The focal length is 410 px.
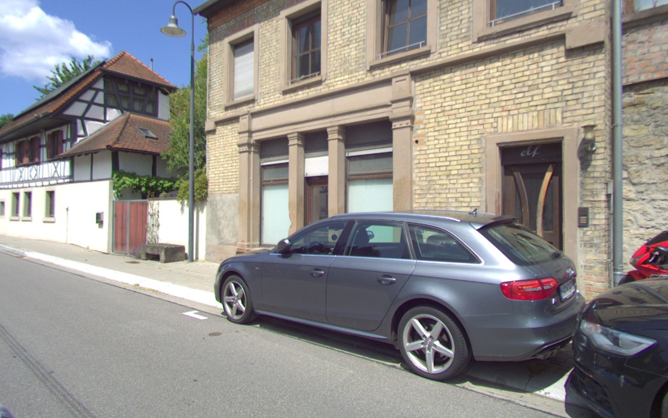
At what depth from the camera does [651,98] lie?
18.6ft

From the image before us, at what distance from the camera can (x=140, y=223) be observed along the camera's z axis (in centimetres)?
1403

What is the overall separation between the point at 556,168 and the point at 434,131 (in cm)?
200

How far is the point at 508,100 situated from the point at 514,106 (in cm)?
14

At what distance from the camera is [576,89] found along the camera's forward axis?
19.1 feet

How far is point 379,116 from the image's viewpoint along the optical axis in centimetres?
794

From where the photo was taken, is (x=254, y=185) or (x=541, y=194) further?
(x=254, y=185)

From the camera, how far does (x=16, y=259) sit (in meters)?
13.5

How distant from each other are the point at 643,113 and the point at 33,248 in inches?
768

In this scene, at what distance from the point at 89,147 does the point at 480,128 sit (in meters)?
15.6

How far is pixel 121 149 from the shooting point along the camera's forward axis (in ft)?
48.6

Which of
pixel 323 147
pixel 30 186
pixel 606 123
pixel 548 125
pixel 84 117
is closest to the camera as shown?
pixel 606 123

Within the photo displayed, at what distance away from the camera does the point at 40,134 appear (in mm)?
19571

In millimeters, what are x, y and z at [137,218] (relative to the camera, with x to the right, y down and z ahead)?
(-6813, 328, 14077)

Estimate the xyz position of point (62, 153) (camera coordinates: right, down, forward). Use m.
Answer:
(-12.04, -2.38, 17.87)

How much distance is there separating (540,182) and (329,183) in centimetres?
400

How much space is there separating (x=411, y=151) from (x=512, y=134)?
1.69 m

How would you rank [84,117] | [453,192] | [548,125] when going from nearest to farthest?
1. [548,125]
2. [453,192]
3. [84,117]

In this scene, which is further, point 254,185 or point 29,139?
point 29,139

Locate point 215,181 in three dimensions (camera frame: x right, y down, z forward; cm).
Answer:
(-333, -75, 1142)

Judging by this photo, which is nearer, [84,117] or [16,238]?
[84,117]

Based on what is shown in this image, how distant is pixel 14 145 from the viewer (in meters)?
21.7

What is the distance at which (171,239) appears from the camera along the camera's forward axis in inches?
496
